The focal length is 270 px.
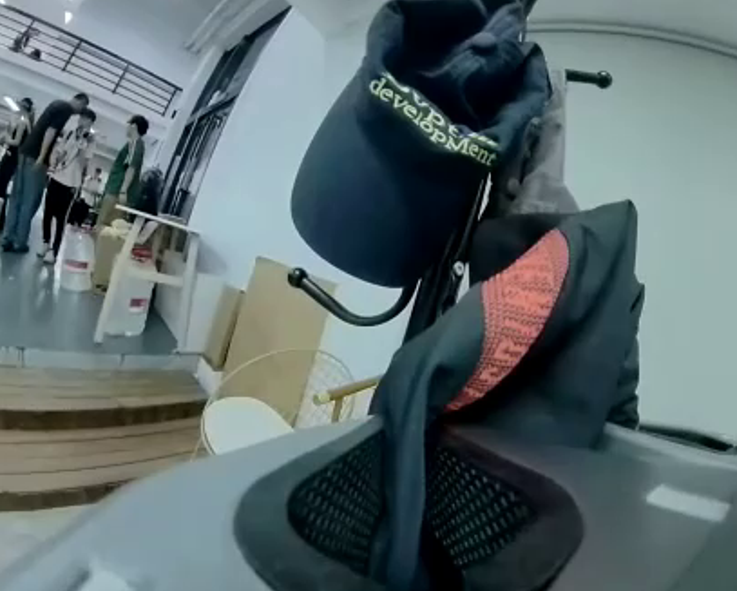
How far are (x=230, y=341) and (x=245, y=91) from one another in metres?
2.330

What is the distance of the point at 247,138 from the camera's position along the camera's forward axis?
74.63 inches

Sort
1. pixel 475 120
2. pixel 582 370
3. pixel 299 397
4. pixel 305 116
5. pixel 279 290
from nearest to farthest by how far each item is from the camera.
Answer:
pixel 582 370 < pixel 475 120 < pixel 299 397 < pixel 279 290 < pixel 305 116

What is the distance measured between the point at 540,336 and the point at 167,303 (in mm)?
2236

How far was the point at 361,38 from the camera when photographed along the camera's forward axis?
136.0 centimetres

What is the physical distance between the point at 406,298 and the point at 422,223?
0.094m

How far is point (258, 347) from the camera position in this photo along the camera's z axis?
1.361m

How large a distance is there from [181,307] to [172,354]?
0.297m

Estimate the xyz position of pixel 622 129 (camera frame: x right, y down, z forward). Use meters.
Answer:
(0.972, -0.647, 0.689)

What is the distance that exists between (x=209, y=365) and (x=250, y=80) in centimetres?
256.9

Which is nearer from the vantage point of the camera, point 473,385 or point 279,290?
point 473,385

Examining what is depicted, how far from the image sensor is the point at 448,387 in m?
0.084

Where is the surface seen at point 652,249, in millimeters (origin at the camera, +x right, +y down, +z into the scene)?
(941, -146, 623)

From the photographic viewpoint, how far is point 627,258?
86 millimetres

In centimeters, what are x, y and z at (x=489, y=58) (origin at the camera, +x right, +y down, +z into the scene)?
(7.6, -15.7, 13.3)

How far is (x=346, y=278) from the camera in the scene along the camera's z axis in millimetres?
1129

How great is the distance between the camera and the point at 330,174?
0.525ft

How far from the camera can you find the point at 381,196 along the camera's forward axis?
0.502 feet

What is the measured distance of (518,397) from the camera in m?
0.096

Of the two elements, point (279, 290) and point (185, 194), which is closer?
point (279, 290)

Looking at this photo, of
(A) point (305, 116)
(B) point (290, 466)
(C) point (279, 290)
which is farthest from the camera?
(A) point (305, 116)

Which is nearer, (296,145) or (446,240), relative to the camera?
(446,240)

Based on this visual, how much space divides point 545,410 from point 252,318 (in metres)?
1.503
